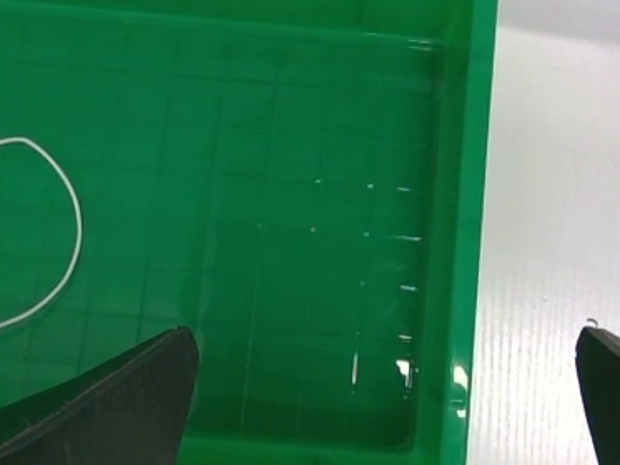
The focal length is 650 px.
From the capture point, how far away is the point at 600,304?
31.7 centimetres

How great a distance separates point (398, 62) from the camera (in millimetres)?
350

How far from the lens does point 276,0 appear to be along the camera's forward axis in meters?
0.337

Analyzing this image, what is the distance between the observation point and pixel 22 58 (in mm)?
370

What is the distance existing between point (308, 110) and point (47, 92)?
0.138 m

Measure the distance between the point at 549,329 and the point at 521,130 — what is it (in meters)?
0.105

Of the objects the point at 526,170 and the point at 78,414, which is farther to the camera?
the point at 526,170

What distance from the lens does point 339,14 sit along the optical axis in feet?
1.114

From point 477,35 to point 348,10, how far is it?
0.255ft

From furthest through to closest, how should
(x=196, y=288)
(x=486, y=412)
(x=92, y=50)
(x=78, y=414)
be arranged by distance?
(x=92, y=50) → (x=196, y=288) → (x=486, y=412) → (x=78, y=414)

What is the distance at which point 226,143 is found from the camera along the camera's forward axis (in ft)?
1.153

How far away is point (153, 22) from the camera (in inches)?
14.42

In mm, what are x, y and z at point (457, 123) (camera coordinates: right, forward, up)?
(67, 293, 49)

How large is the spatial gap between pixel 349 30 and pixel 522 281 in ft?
0.527

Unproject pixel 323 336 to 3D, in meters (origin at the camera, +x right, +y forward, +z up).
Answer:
(0.007, 0.328, -0.052)

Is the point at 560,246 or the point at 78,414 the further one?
the point at 560,246

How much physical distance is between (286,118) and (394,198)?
71mm

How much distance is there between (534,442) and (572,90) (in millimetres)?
185

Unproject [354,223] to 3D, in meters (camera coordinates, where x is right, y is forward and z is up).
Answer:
(0.024, 0.337, 0.005)

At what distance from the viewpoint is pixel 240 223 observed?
0.343 meters

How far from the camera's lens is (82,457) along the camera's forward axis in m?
0.100

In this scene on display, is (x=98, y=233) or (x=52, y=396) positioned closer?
(x=52, y=396)

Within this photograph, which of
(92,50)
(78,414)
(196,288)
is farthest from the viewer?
(92,50)
